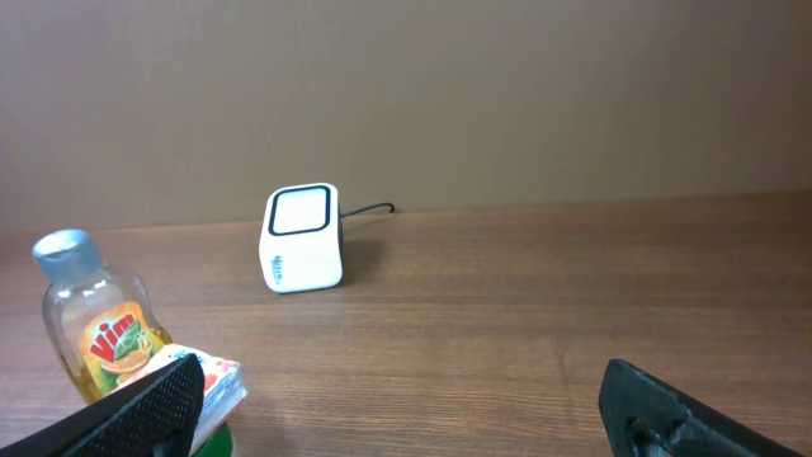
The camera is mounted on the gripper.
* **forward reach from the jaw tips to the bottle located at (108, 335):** 14.8 cm.
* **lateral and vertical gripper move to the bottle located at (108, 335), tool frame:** Left: 20.0 cm, down: 11.1 cm.
